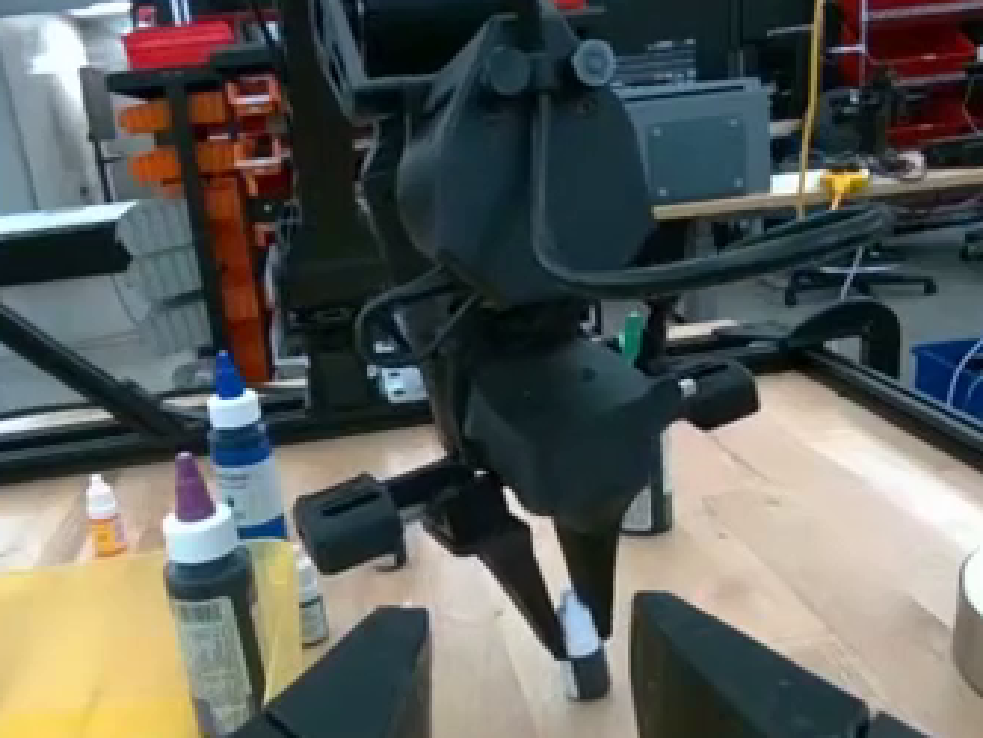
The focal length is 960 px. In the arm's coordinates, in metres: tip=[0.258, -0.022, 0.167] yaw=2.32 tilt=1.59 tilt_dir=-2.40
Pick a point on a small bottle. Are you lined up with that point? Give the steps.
Small bottle: at (208, 561)
Where the gripper would land if it went straight down: below the image
Gap right in the image ~ -0.108 m
Gap up in the image ~ 0.223 m
Image right, in the arm's axes = (cos(yaw), sin(yaw)) = (cos(2.32), sin(2.32)) = (-0.681, 0.732)
Image up, in the arm's axes = (-sin(yaw), cos(yaw)) = (-0.732, -0.681)
Move = gap right * image right + gap up * image up = -0.108 * (-0.681, 0.732) + 0.223 * (-0.732, -0.681) = (-0.090, -0.231) m
New position = tip + move = (0.258, -0.022) + (-0.090, -0.231) = (0.168, -0.253) m
Distance to move = sqrt((-0.090)**2 + (-0.231)**2) = 0.248 m
Lined up (within 0.02 m)? 0.248 >= 0.02, so no
